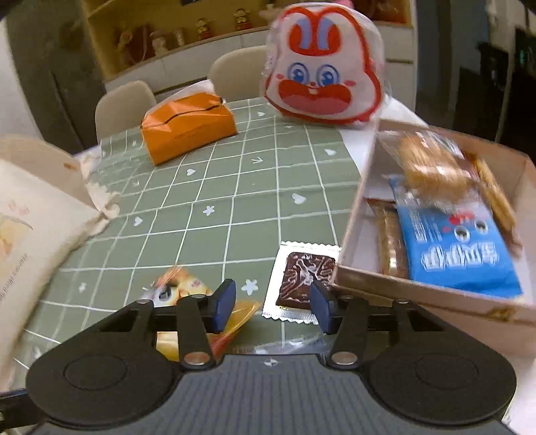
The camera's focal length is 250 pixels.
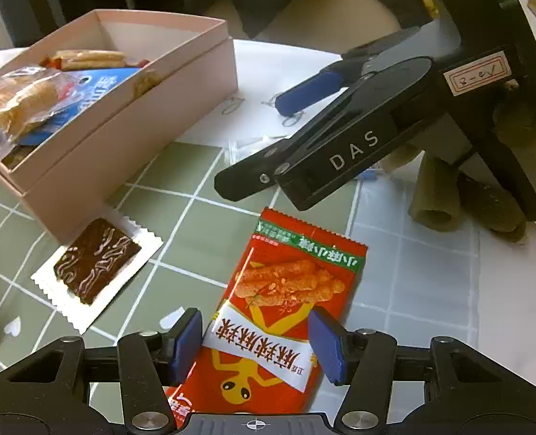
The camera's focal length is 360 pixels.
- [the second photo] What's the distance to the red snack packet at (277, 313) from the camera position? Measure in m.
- Looks like 0.158m.
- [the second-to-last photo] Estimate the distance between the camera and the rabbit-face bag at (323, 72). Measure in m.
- Maybe 0.313m.
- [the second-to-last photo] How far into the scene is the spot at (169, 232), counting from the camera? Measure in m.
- I'd estimate 0.256m.
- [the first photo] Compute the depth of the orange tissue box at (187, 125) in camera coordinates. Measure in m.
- The depth is 0.359m.
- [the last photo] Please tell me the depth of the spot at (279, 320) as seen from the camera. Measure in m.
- Depth: 0.156m.
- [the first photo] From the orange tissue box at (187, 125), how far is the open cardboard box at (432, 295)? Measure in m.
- I'd say 0.385m.
